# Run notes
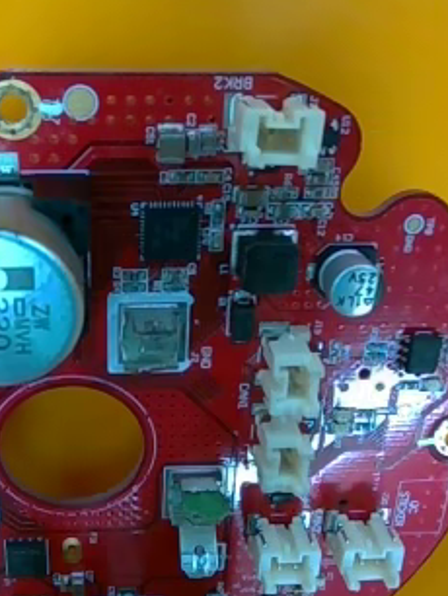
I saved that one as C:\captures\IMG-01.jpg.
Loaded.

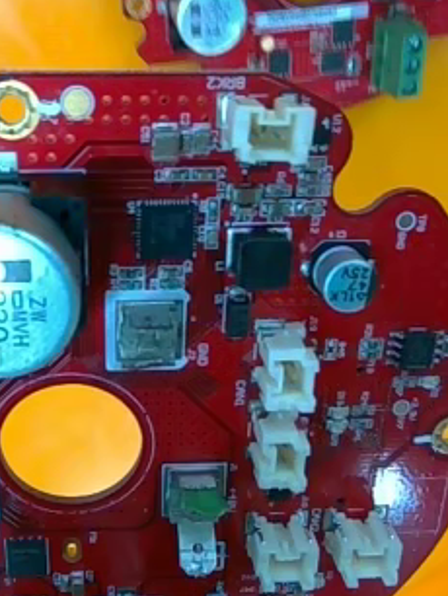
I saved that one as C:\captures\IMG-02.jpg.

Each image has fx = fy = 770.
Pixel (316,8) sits 18.9cm from the camera.
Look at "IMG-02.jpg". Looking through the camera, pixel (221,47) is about 17.3cm away.
